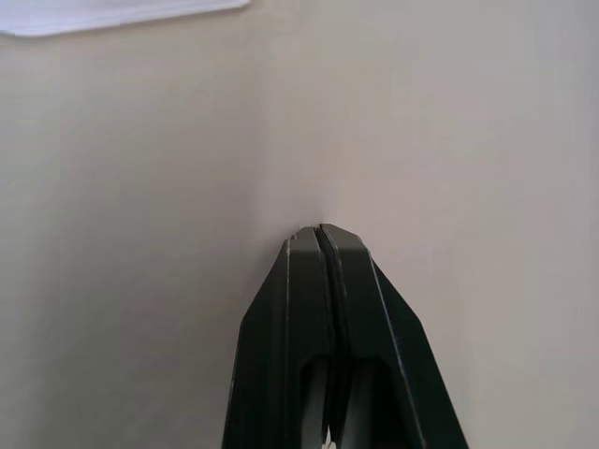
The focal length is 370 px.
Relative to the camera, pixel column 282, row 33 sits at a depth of 11.1 centimetres.
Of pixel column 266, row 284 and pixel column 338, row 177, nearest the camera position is pixel column 266, row 284.
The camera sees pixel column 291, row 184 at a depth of 10.3 centimetres.
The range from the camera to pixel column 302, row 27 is 11.2 centimetres.
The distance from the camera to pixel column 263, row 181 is 10.2 centimetres.
